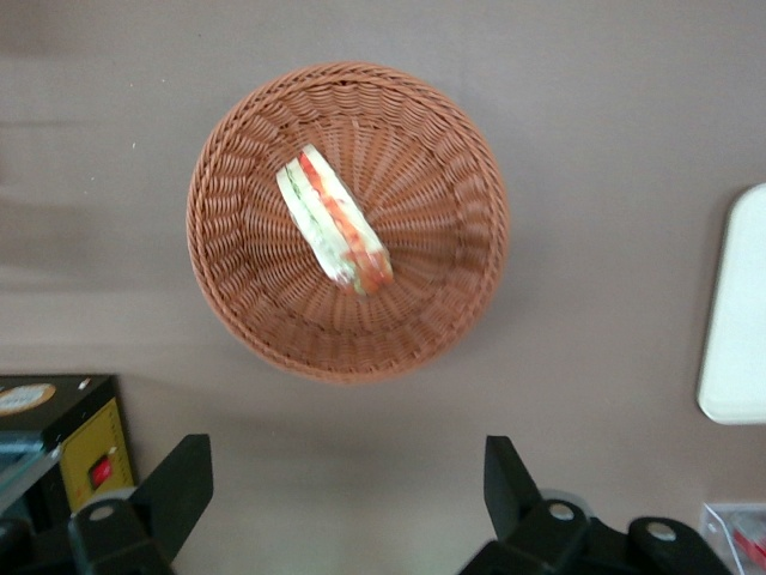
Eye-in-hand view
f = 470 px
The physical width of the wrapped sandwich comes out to 4.8 cm.
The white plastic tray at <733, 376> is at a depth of 51.9 cm.
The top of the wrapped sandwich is 13.3 cm above the table.
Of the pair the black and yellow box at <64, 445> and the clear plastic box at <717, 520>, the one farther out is the clear plastic box.
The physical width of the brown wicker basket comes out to 29.3 cm.
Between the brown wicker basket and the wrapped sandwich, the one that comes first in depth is the wrapped sandwich.
